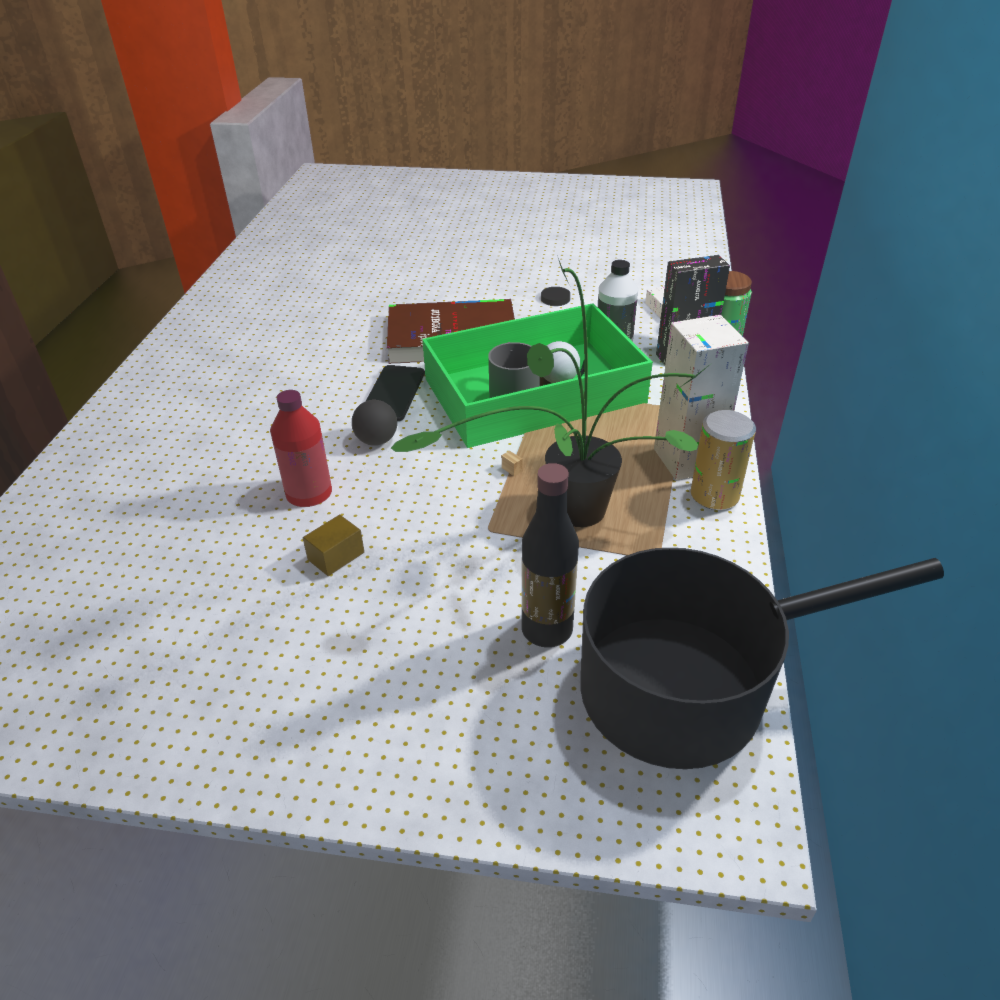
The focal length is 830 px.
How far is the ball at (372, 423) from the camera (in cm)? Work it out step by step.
Actual span: about 6.4 cm
Edges: (358, 438), (390, 406)
Span in the image = sqrt((390 - 358)^2 + (438 - 406)^2) = 45 px
Distance from the camera = focal length * actual span / span in the image = 830 * 6.4 / 45 = 118.0 cm
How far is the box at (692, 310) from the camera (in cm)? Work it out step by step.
Actual span: about 9.5 cm
Edges: (662, 306), (720, 314)
Span in the image = sqrt((720 - 662)^2 + (314 - 306)^2) = 59 px
Distance from the camera = focal length * actual span / span in the image = 830 * 9.5 / 59 = 133.6 cm
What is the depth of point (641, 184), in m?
1.99
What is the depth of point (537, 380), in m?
1.25
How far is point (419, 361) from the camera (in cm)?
140.3
